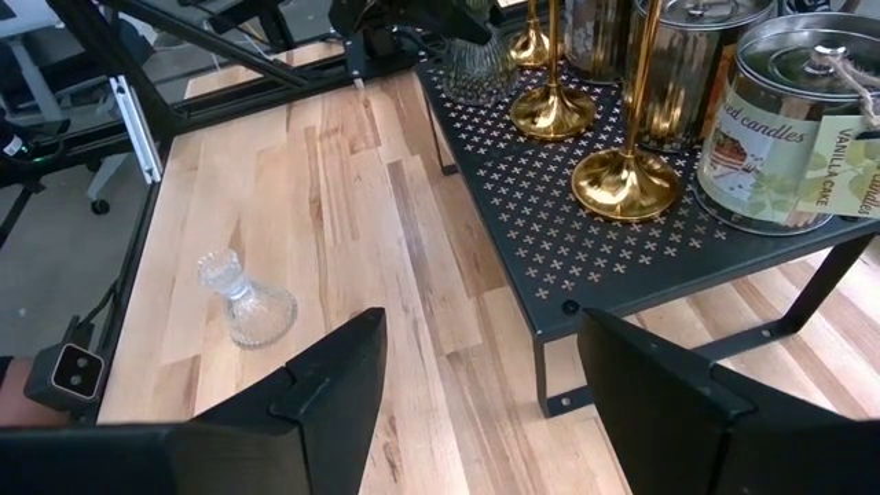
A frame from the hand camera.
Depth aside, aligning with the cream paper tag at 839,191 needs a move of 0.172 meters to the right and 0.009 meters up.
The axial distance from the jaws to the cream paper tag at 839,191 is 0.107 meters.
